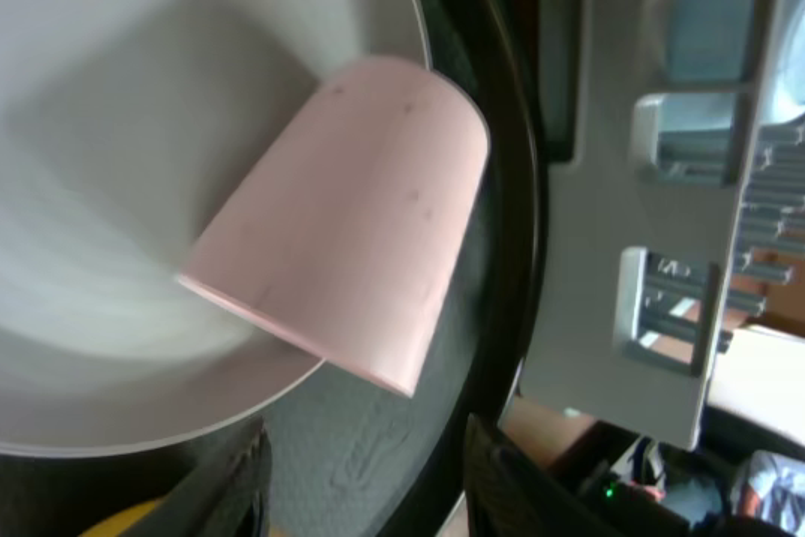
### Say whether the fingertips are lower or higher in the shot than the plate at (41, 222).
Lower

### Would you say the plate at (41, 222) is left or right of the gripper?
Left

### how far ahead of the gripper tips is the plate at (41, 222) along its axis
Around 55 millimetres

